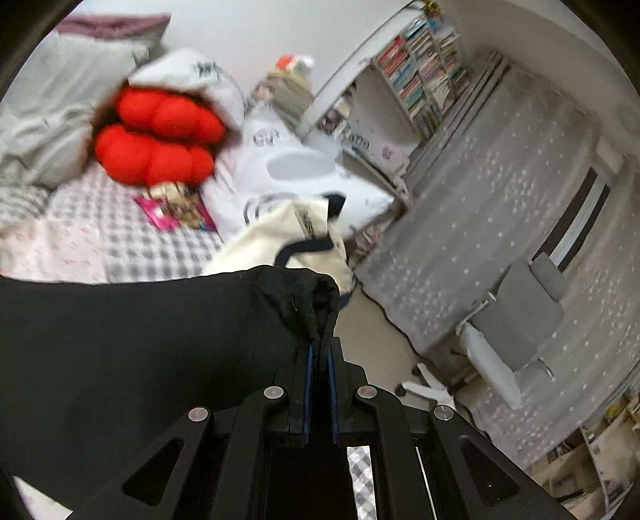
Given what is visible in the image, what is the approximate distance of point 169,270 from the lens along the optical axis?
14.15 inches

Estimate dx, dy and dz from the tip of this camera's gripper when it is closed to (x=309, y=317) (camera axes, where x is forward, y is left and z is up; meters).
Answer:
(0.003, 0.006, 0.016)

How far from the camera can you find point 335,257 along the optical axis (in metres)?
0.493

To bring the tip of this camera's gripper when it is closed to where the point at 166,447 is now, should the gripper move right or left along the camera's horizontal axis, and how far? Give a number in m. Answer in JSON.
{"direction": "left", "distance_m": 0.048}

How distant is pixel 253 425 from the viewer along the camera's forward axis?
0.064 metres

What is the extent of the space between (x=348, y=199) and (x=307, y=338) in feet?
1.420

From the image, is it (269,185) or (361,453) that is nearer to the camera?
(361,453)

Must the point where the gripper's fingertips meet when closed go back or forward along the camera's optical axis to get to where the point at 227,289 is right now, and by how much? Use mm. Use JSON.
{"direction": "forward", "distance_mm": 53}

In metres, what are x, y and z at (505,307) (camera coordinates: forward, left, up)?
(1.233, -1.176, -0.183)

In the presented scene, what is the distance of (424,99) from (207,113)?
4.843ft

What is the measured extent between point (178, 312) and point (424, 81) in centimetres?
181.6

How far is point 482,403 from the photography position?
1.331 meters

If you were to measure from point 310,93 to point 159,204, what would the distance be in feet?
2.556

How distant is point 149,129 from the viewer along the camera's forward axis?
16.07 inches

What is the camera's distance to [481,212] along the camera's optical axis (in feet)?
4.444

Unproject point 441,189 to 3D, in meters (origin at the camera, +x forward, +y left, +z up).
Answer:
(1.500, -0.846, 0.619)

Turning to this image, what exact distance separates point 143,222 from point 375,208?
0.488m

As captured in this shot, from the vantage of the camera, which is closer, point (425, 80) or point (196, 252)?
point (196, 252)

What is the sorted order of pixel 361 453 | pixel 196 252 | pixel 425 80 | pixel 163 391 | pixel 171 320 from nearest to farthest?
1. pixel 163 391
2. pixel 171 320
3. pixel 361 453
4. pixel 196 252
5. pixel 425 80

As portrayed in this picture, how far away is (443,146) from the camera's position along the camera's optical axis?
142.8 centimetres

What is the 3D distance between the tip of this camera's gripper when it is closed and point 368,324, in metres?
1.653

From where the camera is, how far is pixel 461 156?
136.3cm

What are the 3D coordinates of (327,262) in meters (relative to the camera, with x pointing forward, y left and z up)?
(0.490, -0.015, 0.032)

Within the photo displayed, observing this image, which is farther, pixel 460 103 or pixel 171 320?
pixel 460 103

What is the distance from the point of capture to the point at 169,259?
369 millimetres

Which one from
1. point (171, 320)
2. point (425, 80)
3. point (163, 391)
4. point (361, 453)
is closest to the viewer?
point (163, 391)

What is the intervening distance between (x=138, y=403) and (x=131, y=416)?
0.010 metres
